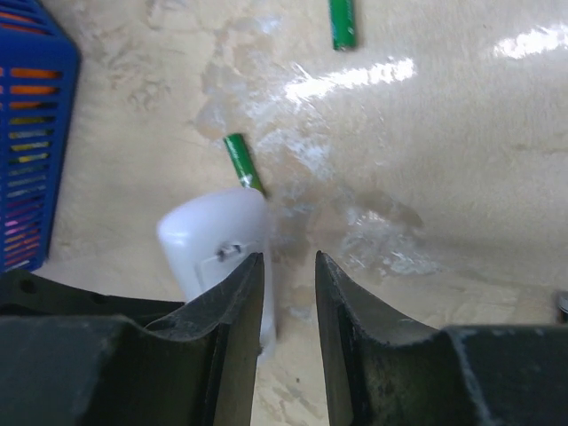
Between the surface at (96, 57) and the surface at (397, 273), the object deeper in the scene is the surface at (96, 57).
The distance separating the surface at (221, 388) and the surface at (551, 278) is roughly 14.0cm.
Relative to the camera, the surface at (221, 388) sits at a depth of 6.2cm.
